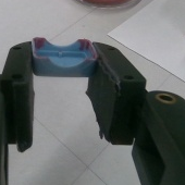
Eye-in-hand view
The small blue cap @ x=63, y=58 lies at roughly 8.4 centimeters from the camera.
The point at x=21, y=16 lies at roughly 21.4 centimeters from the camera.
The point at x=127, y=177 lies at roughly 14.3 centimeters from the camera.
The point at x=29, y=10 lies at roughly 22.0 centimeters from the camera.
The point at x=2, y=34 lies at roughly 19.8 centimeters from the camera.
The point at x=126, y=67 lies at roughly 7.8 centimeters from the camera.
